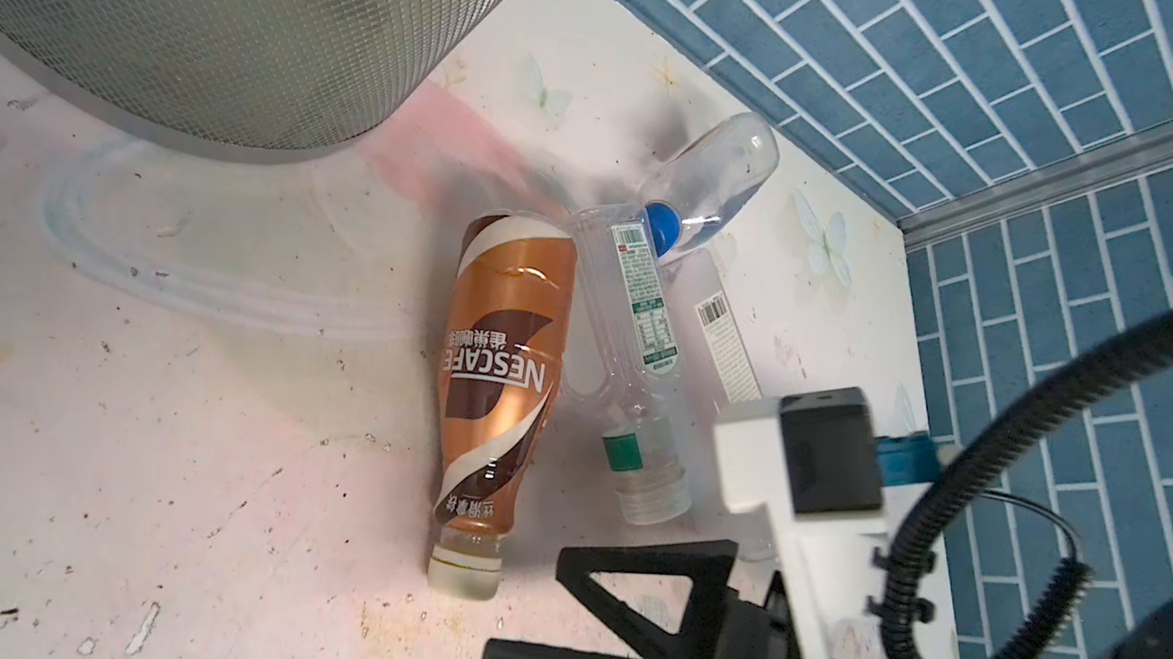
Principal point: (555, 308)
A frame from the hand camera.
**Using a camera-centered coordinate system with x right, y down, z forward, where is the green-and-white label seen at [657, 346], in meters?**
(0.066, -0.008, 0.326)

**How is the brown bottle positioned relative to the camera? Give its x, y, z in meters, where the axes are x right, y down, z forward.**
(-0.013, -0.016, 0.269)

